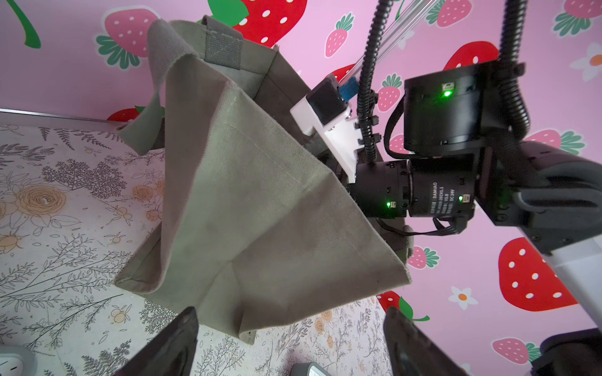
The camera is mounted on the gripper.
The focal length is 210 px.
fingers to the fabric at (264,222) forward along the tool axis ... 4.5in
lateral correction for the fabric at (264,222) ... Left 1.2in
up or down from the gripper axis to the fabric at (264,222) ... Down
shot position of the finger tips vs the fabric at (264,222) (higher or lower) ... Lower
